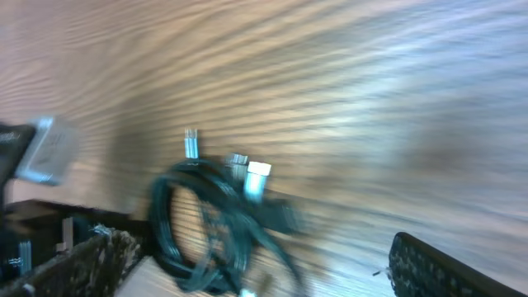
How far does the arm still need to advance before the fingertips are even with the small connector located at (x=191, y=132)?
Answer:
About 0.124 m.
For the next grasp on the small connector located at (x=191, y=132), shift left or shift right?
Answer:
Left.
